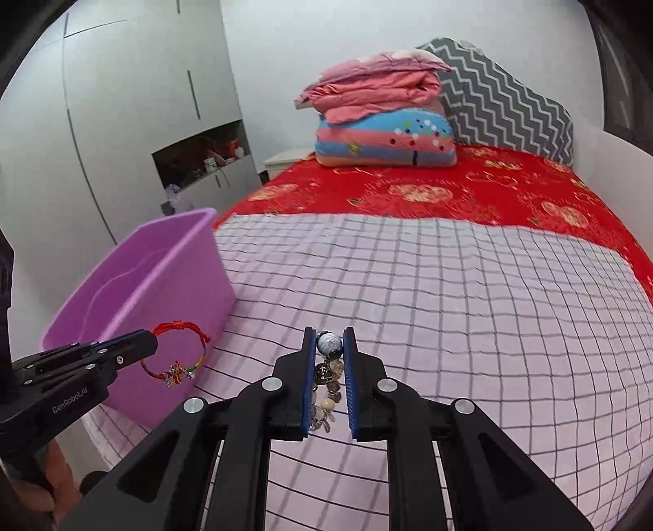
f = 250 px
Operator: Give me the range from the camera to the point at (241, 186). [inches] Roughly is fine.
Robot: Close to 83 in.
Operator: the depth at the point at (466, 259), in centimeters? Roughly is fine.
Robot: The camera is 46 cm from the point at (466, 259).
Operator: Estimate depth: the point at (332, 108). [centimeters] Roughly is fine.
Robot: Close to 91 cm.
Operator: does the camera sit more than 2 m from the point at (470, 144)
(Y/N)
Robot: N
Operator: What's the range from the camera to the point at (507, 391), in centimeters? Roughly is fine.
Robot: Close to 25 cm.
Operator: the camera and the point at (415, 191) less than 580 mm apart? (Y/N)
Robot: N
